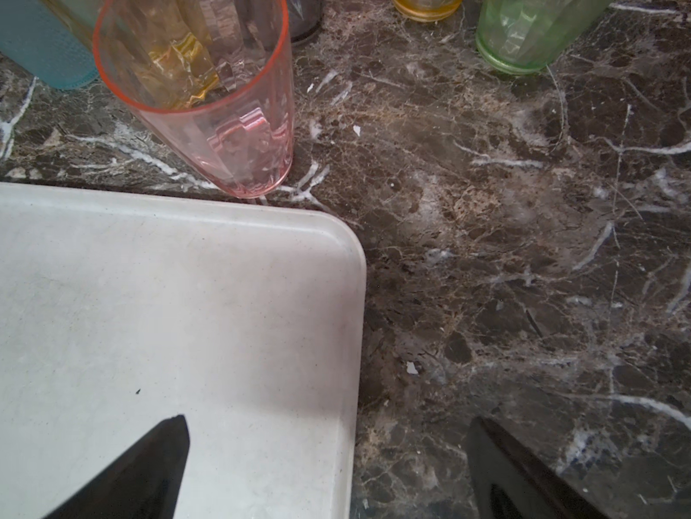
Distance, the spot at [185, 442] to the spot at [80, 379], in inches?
5.2 in
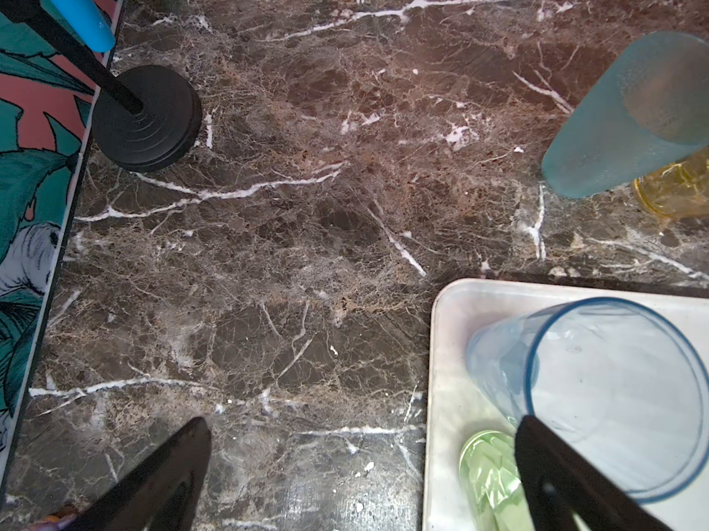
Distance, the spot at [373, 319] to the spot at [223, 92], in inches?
11.2 in
